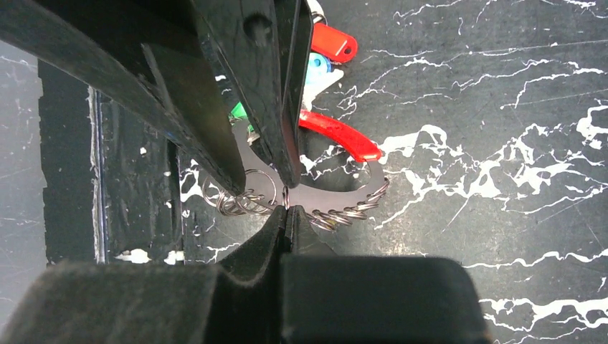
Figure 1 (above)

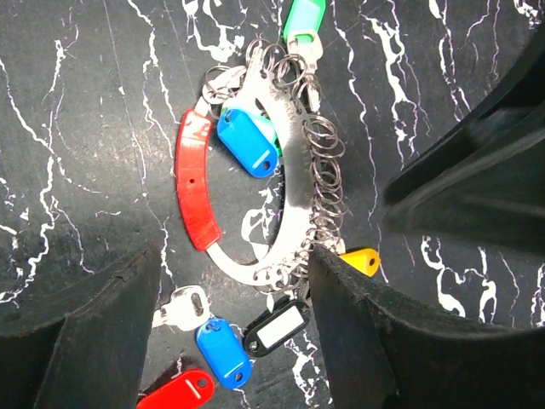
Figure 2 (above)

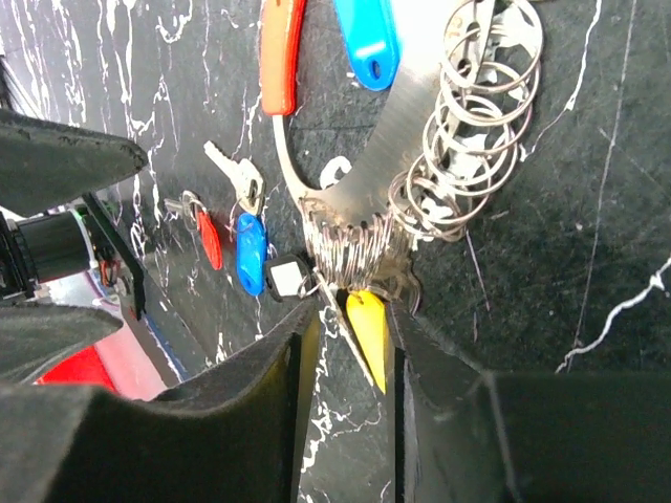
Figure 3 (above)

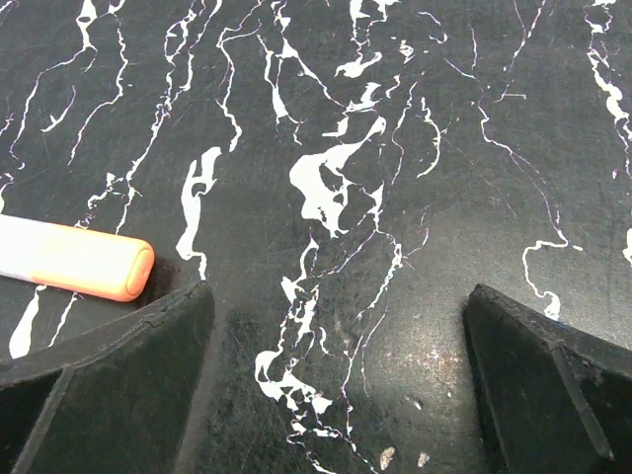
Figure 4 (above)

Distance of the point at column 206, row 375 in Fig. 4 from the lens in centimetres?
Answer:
About 15.6 centimeters
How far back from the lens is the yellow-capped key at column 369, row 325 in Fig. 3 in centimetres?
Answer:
About 17.1 centimeters
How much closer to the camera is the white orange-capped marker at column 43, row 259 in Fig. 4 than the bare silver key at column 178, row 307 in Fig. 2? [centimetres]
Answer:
4.2 centimeters
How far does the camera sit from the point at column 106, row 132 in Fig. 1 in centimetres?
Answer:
About 26.8 centimeters
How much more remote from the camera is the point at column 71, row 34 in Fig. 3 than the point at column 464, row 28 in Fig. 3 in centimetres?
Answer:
About 24.5 centimeters
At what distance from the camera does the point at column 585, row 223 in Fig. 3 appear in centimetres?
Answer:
About 10.4 centimeters
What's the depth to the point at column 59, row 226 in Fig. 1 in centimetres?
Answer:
About 26.9 centimeters
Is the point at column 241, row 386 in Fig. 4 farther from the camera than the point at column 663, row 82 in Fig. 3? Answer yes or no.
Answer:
Yes
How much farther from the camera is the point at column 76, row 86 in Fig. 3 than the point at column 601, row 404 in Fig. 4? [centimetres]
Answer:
32.2 centimeters
